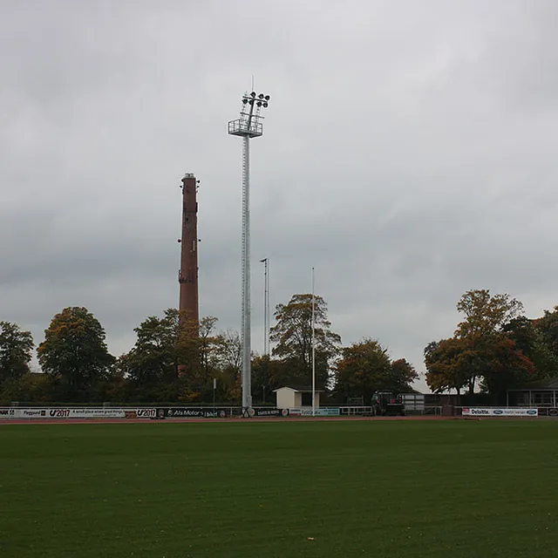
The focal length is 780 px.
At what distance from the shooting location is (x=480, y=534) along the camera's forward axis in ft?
35.2

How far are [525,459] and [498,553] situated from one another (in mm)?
13135

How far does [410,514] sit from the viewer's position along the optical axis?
40.1ft

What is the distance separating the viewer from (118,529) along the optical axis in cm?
1071

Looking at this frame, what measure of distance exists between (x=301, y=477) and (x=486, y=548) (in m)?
7.53

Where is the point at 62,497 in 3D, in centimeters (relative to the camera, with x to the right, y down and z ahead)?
(-377, 380, 1352)

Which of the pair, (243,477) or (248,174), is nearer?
(243,477)

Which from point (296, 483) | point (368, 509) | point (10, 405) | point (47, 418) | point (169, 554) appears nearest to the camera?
point (169, 554)

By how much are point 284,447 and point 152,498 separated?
13112 millimetres

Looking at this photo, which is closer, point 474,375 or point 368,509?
point 368,509

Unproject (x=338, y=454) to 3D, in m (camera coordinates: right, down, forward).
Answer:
(1.79, 5.26, 23.23)

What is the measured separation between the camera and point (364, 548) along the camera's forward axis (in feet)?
32.1

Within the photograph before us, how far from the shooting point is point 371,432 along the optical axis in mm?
36781

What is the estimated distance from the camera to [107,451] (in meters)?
23.8

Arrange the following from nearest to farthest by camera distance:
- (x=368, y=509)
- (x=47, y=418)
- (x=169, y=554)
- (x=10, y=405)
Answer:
(x=169, y=554) → (x=368, y=509) → (x=47, y=418) → (x=10, y=405)

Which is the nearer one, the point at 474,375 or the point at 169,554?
the point at 169,554

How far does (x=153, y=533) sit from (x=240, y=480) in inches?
231

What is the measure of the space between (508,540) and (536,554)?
85 cm

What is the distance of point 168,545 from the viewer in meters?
9.79

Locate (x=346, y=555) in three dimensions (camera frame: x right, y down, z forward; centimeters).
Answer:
(82, 335, 939)

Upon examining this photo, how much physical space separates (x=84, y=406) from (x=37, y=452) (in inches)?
1832

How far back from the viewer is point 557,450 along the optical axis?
85.8 feet

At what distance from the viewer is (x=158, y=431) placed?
3816 centimetres
